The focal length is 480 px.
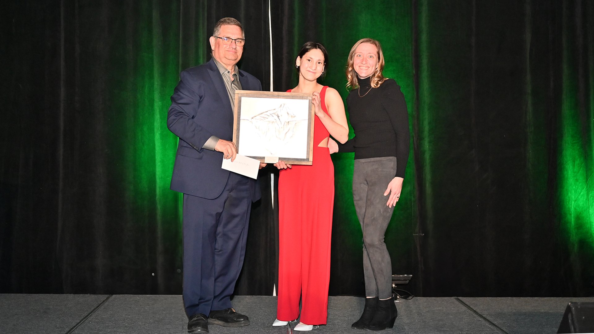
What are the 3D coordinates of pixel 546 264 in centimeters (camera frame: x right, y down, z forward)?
(191, 74, 365)

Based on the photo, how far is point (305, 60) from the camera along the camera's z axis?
2.73 m

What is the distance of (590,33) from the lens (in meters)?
3.64

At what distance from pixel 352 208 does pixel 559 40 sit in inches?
80.0

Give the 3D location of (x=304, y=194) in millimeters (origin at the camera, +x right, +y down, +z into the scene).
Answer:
(42, 160, 2738)

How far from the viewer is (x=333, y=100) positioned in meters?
2.75

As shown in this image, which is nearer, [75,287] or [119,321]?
[119,321]

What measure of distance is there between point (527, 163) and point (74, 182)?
11.3ft

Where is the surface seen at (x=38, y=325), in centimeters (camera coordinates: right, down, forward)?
(-152, 93, 281)

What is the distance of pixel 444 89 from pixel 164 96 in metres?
2.14

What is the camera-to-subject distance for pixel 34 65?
3.63 m

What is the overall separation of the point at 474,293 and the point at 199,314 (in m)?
2.09

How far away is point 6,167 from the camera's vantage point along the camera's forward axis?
362 centimetres

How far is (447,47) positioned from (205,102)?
195cm

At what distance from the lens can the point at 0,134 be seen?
143 inches

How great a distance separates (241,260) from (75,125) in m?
1.72

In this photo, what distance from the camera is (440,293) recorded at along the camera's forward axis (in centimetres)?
363

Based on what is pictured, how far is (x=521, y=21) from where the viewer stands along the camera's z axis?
3.65 meters

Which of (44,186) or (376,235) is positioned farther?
(44,186)

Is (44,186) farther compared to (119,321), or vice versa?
(44,186)

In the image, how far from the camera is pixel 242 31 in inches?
114
